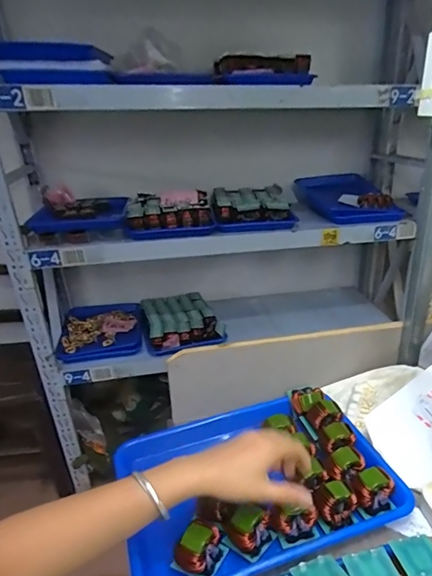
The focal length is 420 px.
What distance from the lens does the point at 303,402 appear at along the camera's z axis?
0.62 metres

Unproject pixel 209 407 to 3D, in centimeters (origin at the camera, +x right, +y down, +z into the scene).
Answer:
(-1.0, 19.8, 67.9)

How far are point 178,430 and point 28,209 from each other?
4.104 ft

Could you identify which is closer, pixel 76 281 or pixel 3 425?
pixel 3 425

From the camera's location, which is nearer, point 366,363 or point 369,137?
point 366,363

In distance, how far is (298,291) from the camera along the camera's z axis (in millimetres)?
1819

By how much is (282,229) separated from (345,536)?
39.07 inches

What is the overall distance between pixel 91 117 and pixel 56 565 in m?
1.13

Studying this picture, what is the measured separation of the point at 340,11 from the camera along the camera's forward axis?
151.2 cm

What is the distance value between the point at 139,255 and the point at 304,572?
100.1 cm

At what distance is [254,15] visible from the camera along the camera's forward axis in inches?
55.53

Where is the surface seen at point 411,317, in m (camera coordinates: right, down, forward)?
(0.316, 0.048, 0.650)

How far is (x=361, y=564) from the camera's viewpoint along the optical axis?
37.4 cm

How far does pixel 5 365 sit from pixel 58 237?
0.65 m

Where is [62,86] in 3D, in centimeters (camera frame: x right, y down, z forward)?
(-34.3, -45.4, 108.4)

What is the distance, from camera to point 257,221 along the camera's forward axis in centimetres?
127.9

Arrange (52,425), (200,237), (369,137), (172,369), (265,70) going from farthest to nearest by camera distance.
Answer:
1. (369,137)
2. (52,425)
3. (200,237)
4. (265,70)
5. (172,369)

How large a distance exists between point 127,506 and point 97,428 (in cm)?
115.8

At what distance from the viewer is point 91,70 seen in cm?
113.8

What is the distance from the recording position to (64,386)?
4.417 feet

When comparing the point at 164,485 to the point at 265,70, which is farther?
the point at 265,70

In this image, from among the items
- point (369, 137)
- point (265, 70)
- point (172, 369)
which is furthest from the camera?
point (369, 137)

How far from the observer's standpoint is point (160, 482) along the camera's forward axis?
400 millimetres
